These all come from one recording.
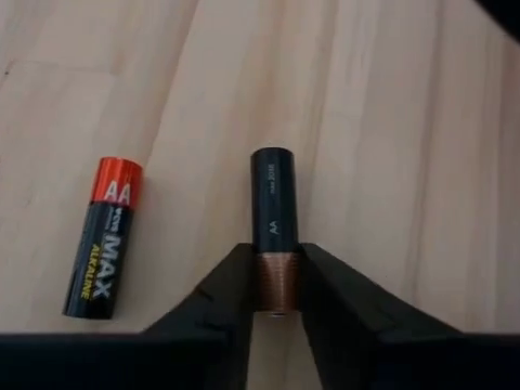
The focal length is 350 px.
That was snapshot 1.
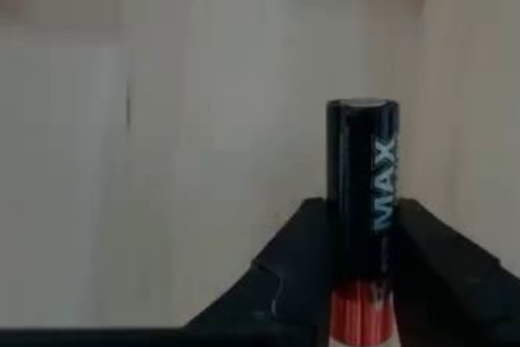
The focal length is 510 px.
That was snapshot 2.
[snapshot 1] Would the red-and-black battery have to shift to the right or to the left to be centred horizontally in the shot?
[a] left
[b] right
b
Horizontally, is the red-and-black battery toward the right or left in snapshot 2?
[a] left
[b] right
b
